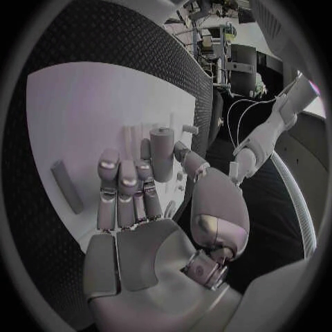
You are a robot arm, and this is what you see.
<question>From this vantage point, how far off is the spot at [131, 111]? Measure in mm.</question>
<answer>115</answer>
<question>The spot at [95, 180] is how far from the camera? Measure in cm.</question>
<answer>9.7</answer>
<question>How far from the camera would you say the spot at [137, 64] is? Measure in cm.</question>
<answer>9.9</answer>
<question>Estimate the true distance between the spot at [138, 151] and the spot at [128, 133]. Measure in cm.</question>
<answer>3.1</answer>
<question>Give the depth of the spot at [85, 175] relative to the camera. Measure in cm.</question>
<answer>8.5</answer>
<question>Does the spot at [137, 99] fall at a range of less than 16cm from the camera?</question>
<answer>yes</answer>
